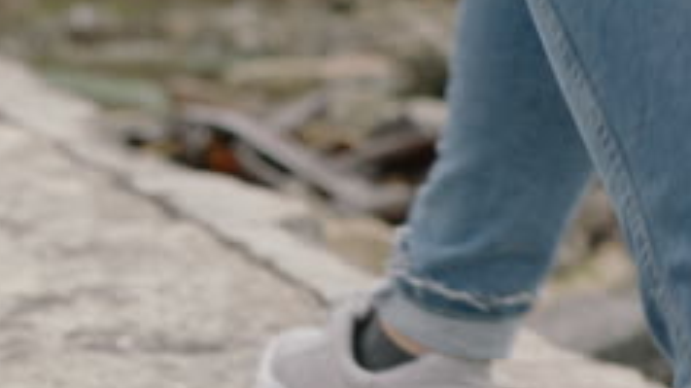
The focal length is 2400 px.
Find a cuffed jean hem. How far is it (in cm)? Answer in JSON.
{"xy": [447, 328], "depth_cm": 211.5}
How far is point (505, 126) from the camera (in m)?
2.019
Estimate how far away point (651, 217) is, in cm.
165.9
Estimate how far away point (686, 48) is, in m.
1.613
